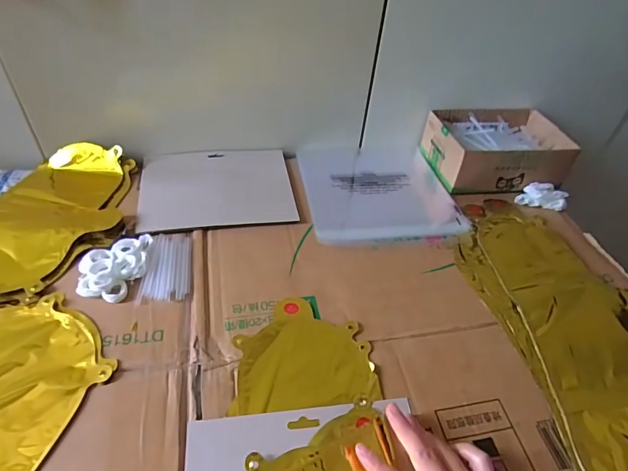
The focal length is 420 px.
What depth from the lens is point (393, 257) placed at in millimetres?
511

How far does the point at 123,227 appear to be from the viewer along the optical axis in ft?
1.66

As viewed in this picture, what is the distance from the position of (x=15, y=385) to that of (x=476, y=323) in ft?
1.44

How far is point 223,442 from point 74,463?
113 mm

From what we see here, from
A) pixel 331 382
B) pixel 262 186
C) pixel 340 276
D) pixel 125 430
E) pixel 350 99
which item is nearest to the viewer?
pixel 125 430

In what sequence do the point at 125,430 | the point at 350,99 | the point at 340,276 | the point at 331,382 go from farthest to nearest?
the point at 350,99 > the point at 340,276 > the point at 331,382 > the point at 125,430

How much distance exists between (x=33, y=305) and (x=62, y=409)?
4.93 inches

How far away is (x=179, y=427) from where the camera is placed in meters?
0.35

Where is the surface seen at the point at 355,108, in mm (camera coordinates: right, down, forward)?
(72, -223, 744)

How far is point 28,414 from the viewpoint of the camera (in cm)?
34.8

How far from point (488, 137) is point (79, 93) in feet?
2.01

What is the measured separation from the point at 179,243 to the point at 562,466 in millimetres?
435

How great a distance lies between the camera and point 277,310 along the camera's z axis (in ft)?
1.46

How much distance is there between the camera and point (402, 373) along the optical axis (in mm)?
406

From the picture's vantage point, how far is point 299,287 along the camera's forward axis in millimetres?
470

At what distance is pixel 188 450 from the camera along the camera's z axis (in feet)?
1.12

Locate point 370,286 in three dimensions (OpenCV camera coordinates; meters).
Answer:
(0.063, 0.057, 0.474)

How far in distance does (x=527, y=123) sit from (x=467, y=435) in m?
0.53

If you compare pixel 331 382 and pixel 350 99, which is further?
pixel 350 99

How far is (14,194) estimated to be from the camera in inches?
21.55

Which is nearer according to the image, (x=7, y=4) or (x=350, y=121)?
(x=7, y=4)

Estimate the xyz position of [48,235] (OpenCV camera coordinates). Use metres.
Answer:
(-0.302, 0.000, 0.482)

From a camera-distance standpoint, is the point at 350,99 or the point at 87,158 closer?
the point at 87,158
